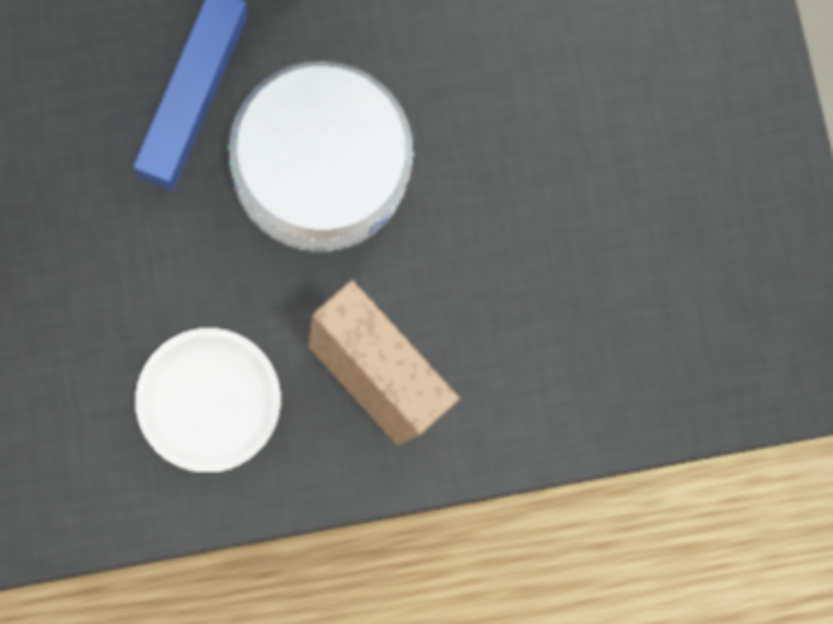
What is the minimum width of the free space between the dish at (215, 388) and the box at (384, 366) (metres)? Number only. 0.021
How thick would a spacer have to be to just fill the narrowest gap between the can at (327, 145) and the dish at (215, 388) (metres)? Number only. 0.051
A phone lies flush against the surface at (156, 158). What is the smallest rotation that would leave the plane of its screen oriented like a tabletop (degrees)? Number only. 0
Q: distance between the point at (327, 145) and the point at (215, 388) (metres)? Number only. 0.126
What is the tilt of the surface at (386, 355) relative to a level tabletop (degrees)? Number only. 0
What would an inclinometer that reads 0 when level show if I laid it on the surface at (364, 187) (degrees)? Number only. 0
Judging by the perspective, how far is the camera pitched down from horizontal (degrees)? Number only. 79
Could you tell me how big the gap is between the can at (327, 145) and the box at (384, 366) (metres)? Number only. 0.033
